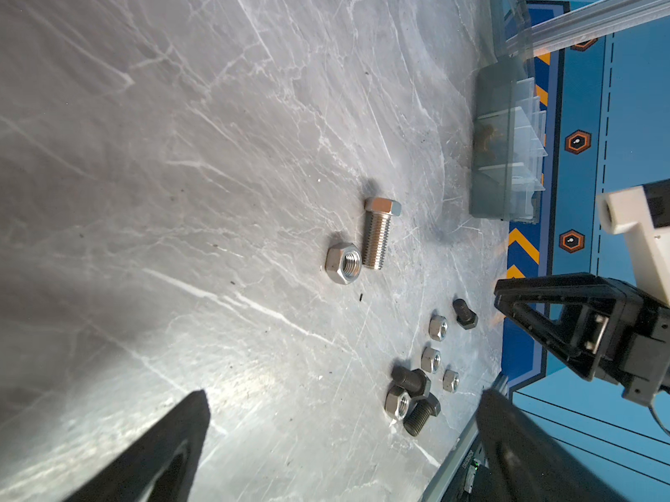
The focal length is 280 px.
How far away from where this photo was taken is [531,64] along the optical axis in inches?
23.35

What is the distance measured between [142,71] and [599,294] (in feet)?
0.968

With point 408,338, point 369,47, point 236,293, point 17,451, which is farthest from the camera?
point 408,338

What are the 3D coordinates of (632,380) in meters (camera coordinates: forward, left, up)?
(0.186, -0.203, -0.083)

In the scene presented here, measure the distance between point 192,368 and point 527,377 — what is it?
77.6cm

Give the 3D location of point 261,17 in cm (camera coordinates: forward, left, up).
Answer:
(14.2, 3.7, 11.0)

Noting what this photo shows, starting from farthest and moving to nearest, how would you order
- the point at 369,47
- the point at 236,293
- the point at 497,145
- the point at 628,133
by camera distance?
the point at 628,133 → the point at 497,145 → the point at 369,47 → the point at 236,293

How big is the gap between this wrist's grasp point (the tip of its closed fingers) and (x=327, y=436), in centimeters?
13.0

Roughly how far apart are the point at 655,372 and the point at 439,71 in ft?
0.975

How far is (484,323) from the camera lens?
0.501 meters

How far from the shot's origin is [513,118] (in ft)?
1.152

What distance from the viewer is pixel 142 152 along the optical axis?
4.35 inches

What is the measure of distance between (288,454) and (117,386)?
0.359 ft

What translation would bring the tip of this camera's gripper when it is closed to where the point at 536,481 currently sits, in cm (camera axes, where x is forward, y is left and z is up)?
(-2.0, -5.2, -0.9)

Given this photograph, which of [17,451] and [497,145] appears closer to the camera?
[17,451]

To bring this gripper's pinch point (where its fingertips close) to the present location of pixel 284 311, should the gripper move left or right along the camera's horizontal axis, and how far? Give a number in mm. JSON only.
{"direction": "left", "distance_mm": 32}

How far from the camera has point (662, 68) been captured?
19.38 inches

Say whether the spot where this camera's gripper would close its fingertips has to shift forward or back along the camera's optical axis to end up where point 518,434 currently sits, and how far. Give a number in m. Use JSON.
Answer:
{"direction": "back", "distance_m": 0.017}

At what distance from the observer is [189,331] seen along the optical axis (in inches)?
5.05

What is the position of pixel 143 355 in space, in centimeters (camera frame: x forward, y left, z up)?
(11.6, 7.6, -3.9)

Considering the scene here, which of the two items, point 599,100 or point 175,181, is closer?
point 175,181

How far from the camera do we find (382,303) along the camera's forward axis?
0.243 metres

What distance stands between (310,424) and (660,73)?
80.3 centimetres

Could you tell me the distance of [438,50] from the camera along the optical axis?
290 mm

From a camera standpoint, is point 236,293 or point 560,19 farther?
point 560,19

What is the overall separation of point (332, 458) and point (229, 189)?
0.624 ft

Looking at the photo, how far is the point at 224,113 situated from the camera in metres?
0.132
